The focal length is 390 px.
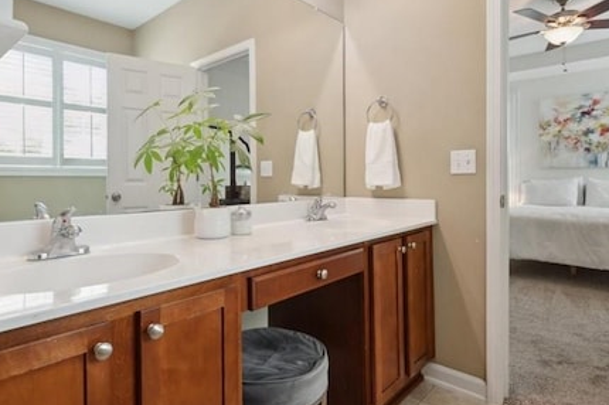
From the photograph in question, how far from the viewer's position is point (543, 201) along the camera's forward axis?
16.6ft

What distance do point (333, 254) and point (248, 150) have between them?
2.37ft

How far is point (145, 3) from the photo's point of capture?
1399mm

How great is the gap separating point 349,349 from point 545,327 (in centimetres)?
180

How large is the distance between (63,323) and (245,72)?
1371 mm

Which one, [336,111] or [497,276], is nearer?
[497,276]

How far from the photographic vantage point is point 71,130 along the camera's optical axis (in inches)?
48.4

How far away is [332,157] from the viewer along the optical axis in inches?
87.9

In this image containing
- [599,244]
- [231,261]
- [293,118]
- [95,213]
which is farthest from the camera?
[599,244]

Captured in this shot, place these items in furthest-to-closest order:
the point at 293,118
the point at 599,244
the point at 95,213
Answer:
the point at 599,244
the point at 293,118
the point at 95,213

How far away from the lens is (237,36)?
178 centimetres

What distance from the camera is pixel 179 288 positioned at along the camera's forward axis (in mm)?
881

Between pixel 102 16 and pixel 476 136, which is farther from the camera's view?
pixel 476 136

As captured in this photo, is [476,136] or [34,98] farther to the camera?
[476,136]

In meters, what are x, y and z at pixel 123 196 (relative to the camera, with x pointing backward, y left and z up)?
(-1.35, 0.63, 0.02)

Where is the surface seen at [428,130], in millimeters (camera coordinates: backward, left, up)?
(-1958, -614, 358)

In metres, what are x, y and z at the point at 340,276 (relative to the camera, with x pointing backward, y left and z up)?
(-1.37, -0.12, -0.26)

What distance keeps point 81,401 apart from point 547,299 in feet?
11.2

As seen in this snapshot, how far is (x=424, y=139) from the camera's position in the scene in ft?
6.47

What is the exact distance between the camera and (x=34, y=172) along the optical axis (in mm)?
1158

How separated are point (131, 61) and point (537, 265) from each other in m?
4.44

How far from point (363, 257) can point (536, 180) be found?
16.3 ft

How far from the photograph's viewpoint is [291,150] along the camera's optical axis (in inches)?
79.4
